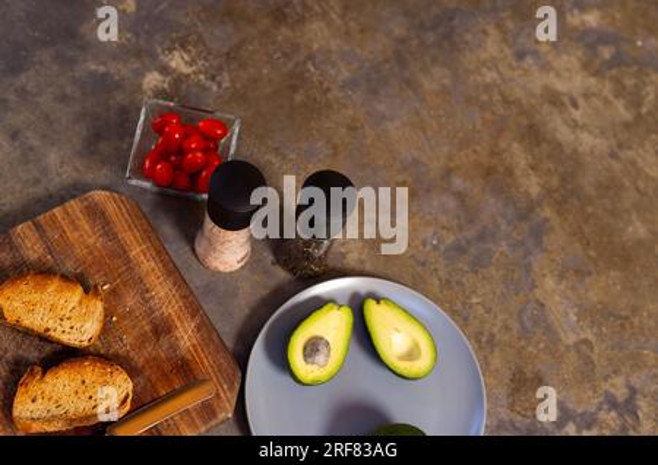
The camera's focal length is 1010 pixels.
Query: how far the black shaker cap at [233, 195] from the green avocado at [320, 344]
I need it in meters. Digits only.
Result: 0.205
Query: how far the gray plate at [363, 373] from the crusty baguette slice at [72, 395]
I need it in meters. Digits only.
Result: 0.329
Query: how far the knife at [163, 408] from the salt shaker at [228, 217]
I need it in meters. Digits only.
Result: 0.227
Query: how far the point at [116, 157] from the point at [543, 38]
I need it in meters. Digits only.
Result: 0.600
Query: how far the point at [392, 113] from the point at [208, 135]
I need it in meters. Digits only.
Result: 0.256
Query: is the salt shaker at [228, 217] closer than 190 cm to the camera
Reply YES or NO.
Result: YES
